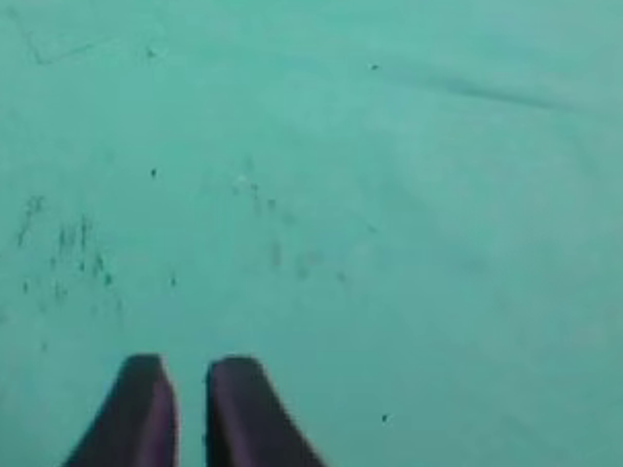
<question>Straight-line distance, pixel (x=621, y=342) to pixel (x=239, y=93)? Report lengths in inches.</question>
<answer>About 6.0 inches</answer>
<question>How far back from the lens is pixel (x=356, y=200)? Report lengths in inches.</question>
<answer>About 13.9 inches</answer>
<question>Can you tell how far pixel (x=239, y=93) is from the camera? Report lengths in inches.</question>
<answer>About 14.7 inches</answer>
